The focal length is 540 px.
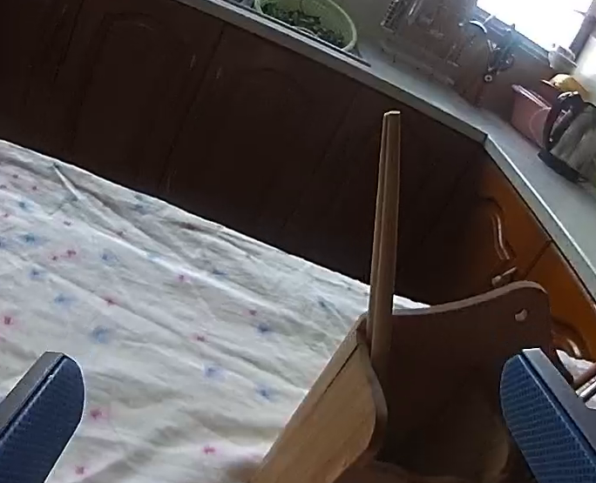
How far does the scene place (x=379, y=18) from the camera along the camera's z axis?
1.677 metres

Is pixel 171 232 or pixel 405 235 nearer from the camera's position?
pixel 171 232

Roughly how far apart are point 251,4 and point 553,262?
3.320 ft

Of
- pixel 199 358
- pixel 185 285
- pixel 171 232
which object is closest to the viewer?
pixel 199 358

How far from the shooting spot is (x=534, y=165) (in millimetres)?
1290

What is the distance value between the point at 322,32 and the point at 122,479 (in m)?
1.401

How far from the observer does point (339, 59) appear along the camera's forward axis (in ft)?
4.036

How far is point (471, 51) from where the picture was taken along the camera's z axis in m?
1.577

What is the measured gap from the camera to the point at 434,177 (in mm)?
1374

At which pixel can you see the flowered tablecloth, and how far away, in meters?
(52, 330), 0.321 meters

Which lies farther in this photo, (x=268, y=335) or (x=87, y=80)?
(x=87, y=80)

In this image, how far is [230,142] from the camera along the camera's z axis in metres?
1.347

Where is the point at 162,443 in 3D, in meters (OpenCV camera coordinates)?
(-0.079, 0.120, 0.296)

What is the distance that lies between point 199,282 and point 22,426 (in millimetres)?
346

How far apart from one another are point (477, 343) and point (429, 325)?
2.9cm

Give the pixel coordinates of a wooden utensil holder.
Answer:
(401, 460)

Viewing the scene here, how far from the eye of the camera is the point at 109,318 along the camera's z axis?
0.355 m

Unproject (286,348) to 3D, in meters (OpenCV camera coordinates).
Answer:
(-0.009, 0.084, 0.416)

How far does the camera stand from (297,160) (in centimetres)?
137.6
